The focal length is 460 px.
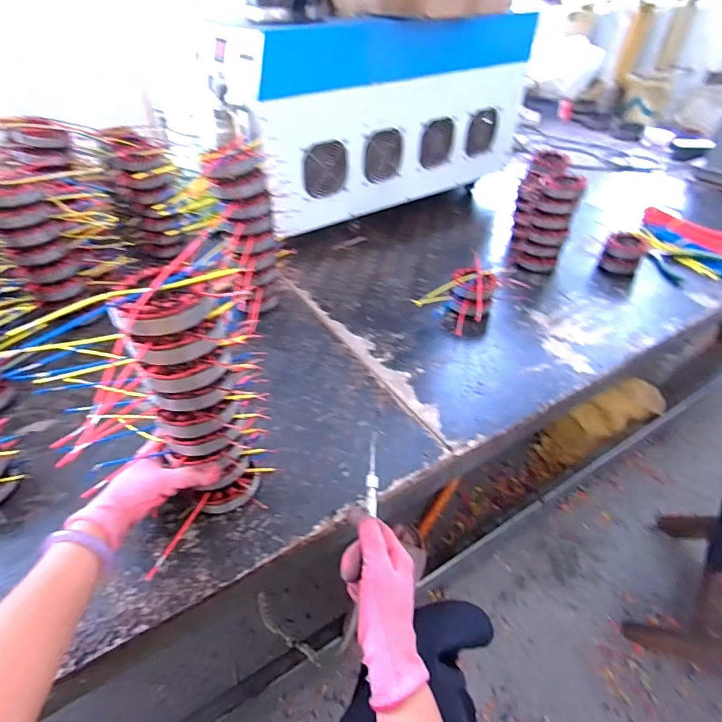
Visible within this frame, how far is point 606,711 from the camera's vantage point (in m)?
0.859

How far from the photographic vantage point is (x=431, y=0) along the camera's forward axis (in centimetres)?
82.6

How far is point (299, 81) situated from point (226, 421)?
69.7cm

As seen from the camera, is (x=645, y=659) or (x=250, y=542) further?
(x=645, y=659)

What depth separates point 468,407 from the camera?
68.2 centimetres

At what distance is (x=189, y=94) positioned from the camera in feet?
5.624

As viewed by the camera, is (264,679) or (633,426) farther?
(633,426)

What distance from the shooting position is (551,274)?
0.992m

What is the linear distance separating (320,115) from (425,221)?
396 mm

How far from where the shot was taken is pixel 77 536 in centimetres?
40.6

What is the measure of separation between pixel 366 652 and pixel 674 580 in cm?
94.1

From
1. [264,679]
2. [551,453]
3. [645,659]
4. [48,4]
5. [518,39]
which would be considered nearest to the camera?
[264,679]

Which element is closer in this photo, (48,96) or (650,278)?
(650,278)

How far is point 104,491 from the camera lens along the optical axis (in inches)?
17.83

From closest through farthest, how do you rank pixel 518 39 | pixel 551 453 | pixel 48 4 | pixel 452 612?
pixel 452 612 < pixel 518 39 < pixel 551 453 < pixel 48 4

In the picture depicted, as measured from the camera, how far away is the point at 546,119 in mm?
1905

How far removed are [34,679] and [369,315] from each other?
673mm

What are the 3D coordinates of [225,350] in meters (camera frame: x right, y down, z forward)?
(-0.134, -0.010, 0.443)

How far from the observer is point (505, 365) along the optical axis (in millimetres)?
769

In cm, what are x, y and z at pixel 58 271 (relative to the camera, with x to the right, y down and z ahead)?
(-52.6, -15.6, 77.5)

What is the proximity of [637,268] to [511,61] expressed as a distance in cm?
58.1

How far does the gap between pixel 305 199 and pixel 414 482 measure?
652 millimetres

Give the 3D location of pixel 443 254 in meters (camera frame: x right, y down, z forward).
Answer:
(0.188, -0.245, 1.051)
